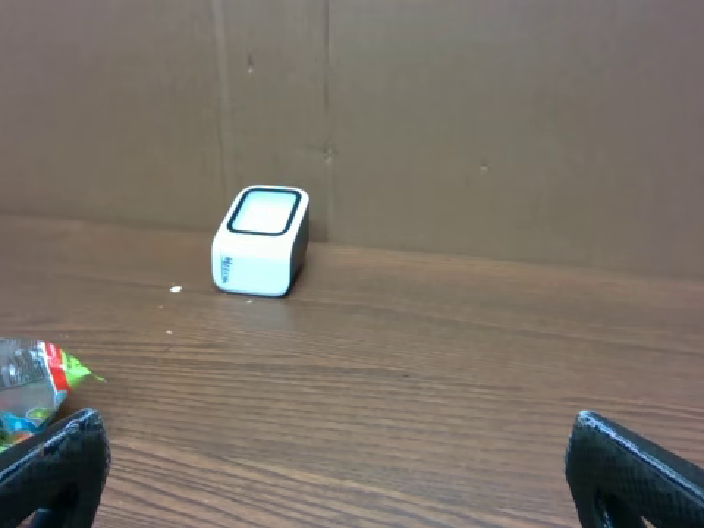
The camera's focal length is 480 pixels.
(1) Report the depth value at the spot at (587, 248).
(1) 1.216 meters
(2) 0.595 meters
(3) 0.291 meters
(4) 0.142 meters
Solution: 2
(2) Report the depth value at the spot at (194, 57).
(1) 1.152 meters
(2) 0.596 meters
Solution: 2
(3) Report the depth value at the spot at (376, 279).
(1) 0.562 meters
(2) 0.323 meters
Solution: 1
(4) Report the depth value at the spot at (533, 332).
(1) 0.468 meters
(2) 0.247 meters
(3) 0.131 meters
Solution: 1
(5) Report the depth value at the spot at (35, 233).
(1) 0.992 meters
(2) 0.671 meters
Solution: 2
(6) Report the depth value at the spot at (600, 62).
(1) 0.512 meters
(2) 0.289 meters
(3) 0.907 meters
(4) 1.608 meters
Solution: 1
